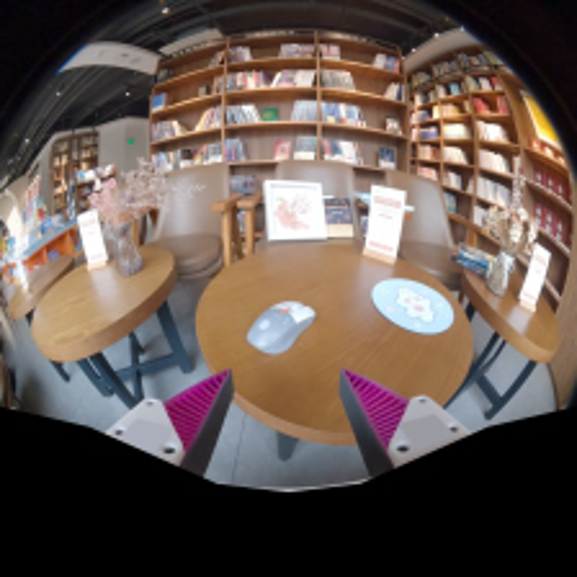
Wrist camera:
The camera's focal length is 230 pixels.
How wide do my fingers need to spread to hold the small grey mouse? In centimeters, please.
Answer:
6.1
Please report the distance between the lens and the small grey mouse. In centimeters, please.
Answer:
33.1
